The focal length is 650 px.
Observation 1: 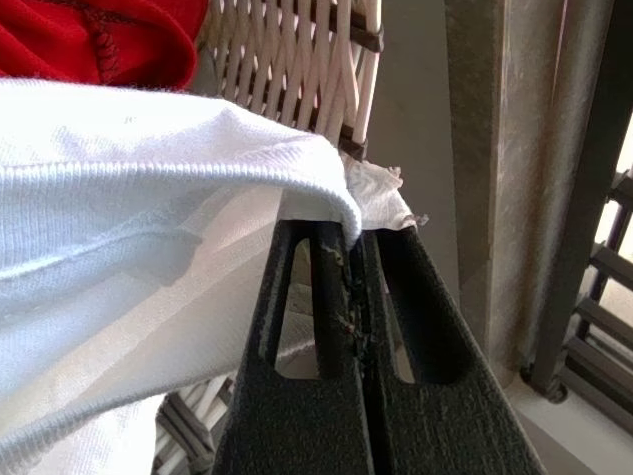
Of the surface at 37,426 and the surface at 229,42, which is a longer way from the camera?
the surface at 229,42
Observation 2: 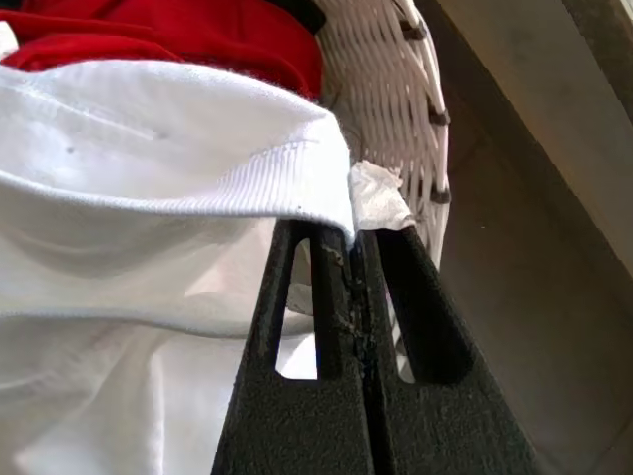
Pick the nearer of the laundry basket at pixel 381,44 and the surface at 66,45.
the surface at 66,45
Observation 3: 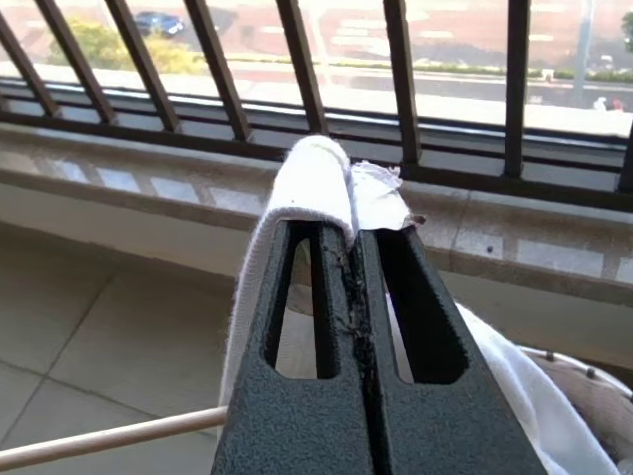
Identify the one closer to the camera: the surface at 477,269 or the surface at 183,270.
the surface at 477,269
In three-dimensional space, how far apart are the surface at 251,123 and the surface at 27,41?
41.2 cm
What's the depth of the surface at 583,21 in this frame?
67.7 cm
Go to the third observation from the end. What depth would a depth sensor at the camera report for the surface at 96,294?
13.2 cm
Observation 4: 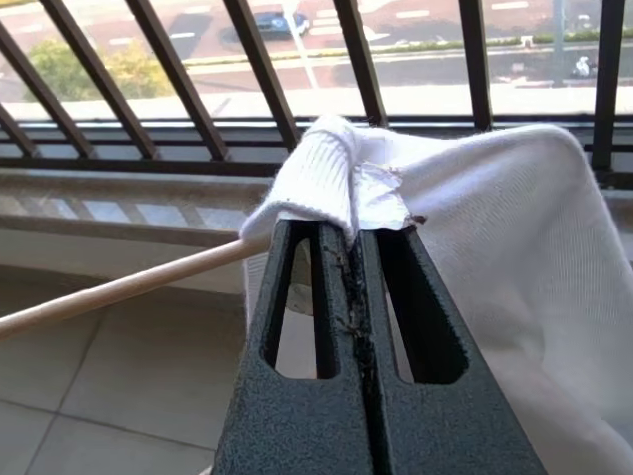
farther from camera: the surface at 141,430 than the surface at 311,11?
yes
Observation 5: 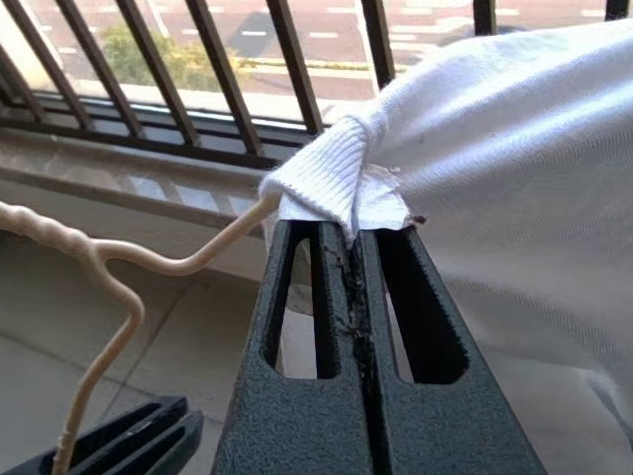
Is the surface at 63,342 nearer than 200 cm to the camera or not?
yes
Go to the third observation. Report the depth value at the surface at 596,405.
61.4 cm
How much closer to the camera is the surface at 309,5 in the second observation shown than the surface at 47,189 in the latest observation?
89.0 cm
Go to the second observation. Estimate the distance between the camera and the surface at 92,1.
24.0 cm
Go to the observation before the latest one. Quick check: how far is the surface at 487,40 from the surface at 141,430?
79.1 cm
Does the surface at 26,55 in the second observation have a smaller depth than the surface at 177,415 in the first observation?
yes
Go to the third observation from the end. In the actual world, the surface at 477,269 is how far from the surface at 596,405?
22.8 cm
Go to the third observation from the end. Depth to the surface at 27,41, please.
99.8 cm
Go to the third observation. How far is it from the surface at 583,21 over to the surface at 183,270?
74.7 cm
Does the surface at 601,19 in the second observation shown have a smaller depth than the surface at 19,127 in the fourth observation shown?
yes
